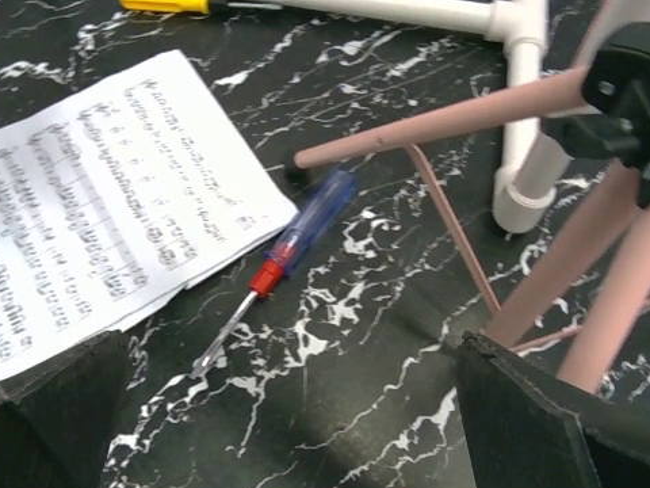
Question: Between the spot at pixel (608, 431) and the spot at pixel (8, 361), which is further from where the shot was taken?
Answer: the spot at pixel (8, 361)

Question: Between the spot at pixel (603, 485) and the spot at pixel (304, 317), which is further from where the shot was taken?
Answer: the spot at pixel (304, 317)

Question: Does the spot at pixel (72, 160) fall at a range of less than 60 cm from the camera? Yes or no?
Answer: yes

Question: Now find how far the spot at pixel (608, 431) is from the spot at pixel (603, 485). (Unit: centimeters)
Answer: around 1.0 cm

Question: Please determine how far apart the spot at pixel (511, 248) and the spot at pixel (8, 361) are. (Unit: centimeters)
Answer: around 36.7 cm

